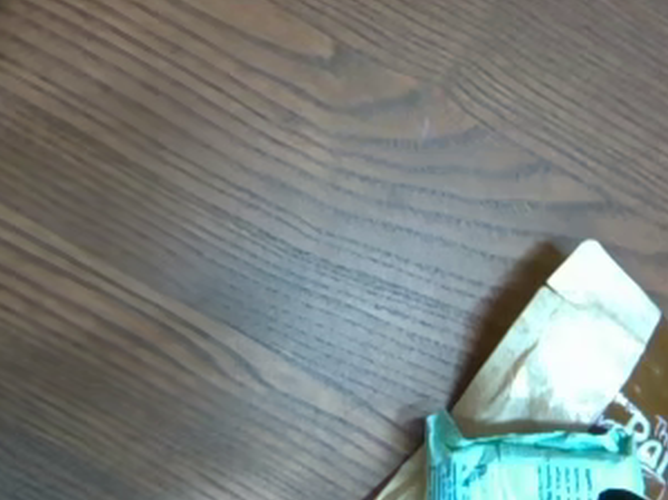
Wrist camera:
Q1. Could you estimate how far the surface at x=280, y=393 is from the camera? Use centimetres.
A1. Roughly 28.6 cm

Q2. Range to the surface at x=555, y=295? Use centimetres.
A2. Roughly 28.7 cm

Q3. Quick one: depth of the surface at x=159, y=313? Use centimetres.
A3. Roughly 27.7 cm

